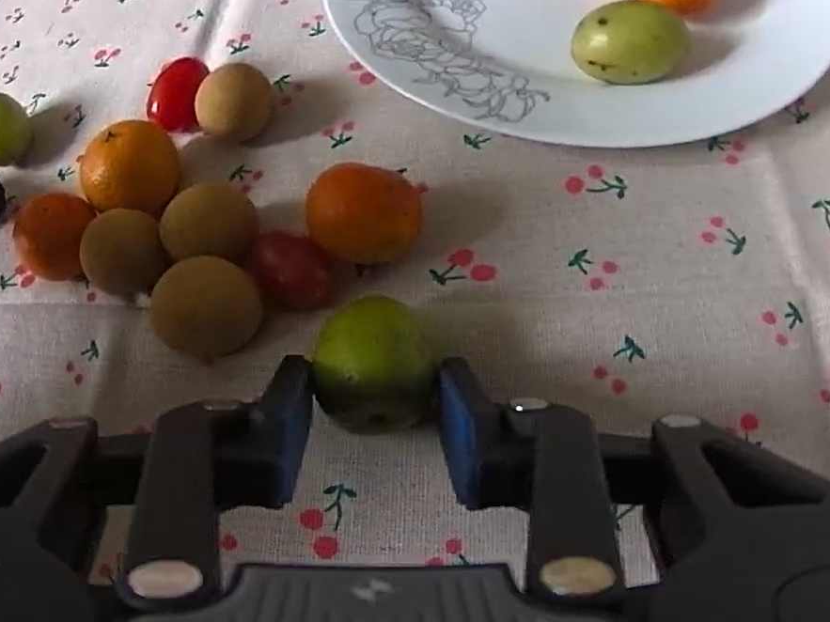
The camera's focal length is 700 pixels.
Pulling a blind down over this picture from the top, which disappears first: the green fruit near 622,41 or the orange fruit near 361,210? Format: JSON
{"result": "the green fruit"}
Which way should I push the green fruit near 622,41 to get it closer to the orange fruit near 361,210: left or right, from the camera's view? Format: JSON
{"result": "left"}
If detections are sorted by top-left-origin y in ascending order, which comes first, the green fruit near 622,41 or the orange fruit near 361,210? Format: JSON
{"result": "the green fruit"}
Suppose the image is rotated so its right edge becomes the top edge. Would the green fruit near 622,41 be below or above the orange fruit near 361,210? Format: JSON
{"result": "above"}
